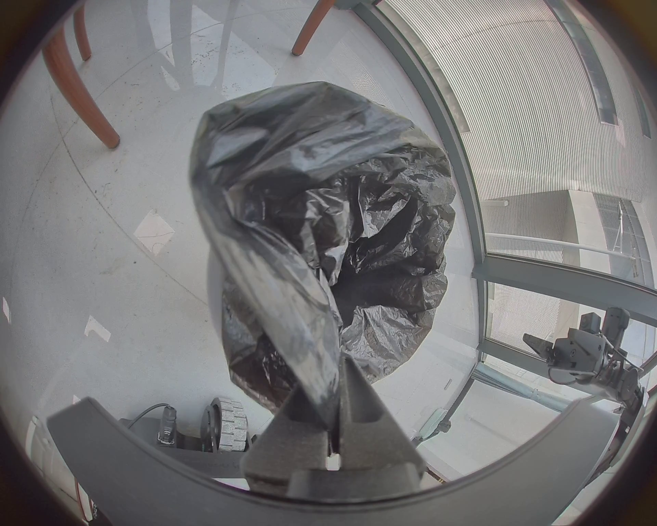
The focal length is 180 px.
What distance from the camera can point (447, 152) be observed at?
595 millimetres

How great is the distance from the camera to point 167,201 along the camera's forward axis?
0.220m
